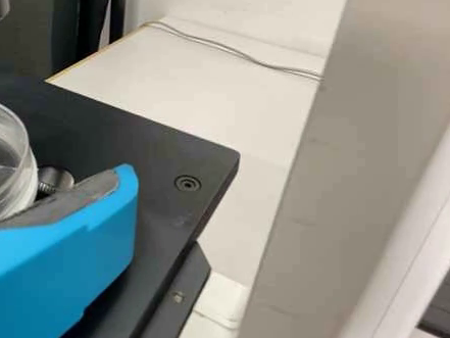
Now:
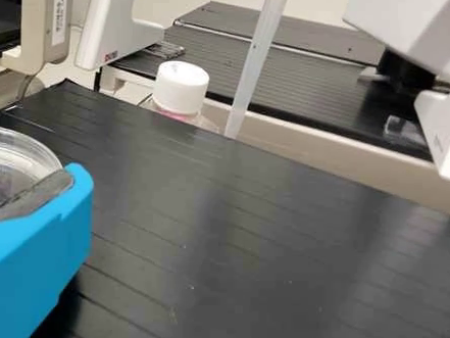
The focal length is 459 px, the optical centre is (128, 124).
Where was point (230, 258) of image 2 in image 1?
out of view
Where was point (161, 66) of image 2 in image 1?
out of view
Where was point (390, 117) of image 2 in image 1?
out of view
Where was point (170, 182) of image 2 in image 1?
out of view
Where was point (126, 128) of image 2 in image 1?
out of view
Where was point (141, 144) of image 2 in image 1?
out of view
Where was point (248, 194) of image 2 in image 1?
out of view
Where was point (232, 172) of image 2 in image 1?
out of view
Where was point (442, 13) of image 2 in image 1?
out of view
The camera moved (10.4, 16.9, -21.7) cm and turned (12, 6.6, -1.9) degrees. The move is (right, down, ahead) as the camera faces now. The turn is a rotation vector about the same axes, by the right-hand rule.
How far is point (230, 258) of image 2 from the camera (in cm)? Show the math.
Same point in image 1: out of view, so can't triangulate
Depth by eye ≈ 19.7 cm
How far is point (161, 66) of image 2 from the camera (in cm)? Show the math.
Same point in image 1: out of view, so can't triangulate
Depth by eye ≈ 34.1 cm
